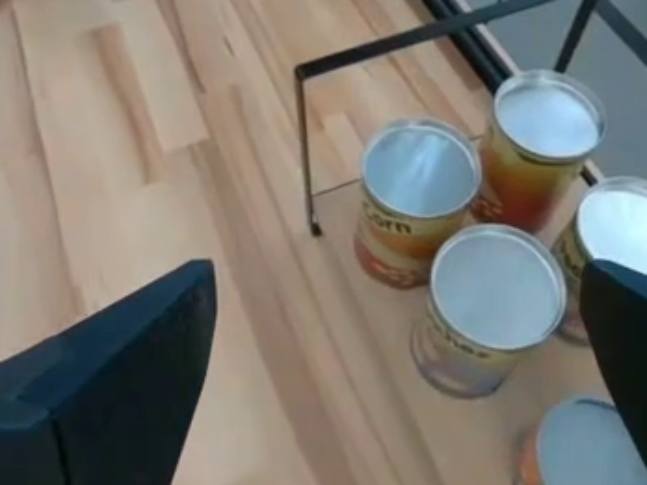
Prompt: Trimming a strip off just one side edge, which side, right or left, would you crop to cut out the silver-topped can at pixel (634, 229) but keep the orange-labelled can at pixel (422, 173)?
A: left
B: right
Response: B

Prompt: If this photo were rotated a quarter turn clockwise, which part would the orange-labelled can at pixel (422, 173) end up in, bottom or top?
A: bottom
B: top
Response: A

